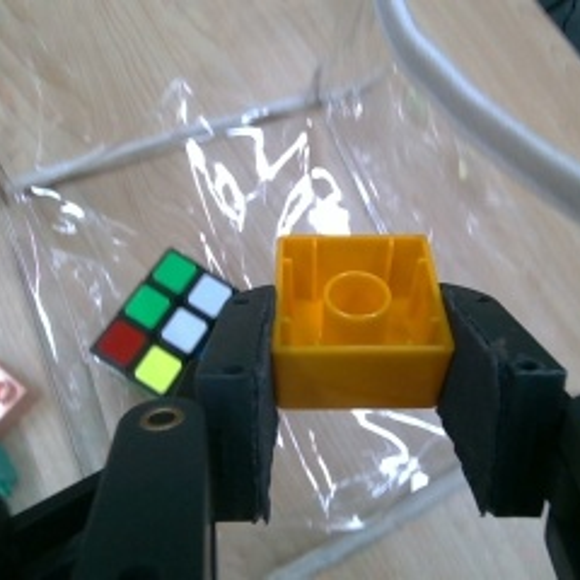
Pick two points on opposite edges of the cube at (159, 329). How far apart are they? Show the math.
Actual size: about 5.3 cm
Edges: (126, 375), (204, 270)
Apparent size = sqrt((204 - 126)^2 + (375 - 270)^2) = 131 px
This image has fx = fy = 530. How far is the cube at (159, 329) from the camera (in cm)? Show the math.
Distance = focal length * actual size / apparent size = 530 * 5.3 / 131 = 21.4 cm
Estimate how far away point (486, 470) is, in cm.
7.6
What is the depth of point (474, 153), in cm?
34.4
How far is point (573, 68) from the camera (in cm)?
38.4
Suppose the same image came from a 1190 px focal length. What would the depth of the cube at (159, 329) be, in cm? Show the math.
Distance = focal length * actual size / apparent size = 1190 * 5.3 / 131 = 48.1 cm
